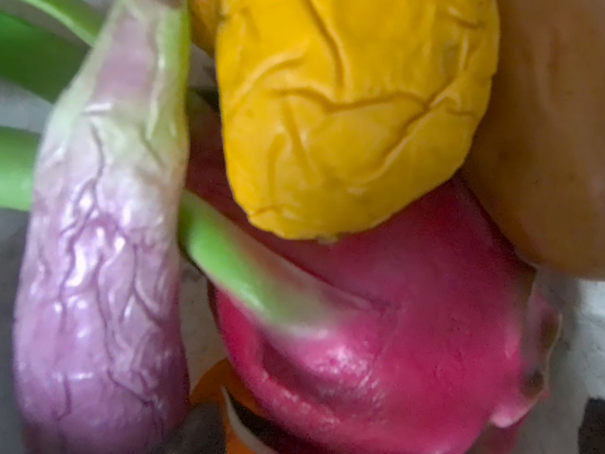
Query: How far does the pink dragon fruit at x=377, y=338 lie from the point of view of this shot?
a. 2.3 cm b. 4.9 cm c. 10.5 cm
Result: c
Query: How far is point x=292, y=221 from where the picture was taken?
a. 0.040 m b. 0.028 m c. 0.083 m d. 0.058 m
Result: c
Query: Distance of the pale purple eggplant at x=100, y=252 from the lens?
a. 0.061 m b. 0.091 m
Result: b
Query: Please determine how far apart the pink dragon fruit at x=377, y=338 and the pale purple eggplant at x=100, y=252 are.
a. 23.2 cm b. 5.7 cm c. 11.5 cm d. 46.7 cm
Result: b
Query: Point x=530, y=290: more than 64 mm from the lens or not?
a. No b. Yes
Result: b
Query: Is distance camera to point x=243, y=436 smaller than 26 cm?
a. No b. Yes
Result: b
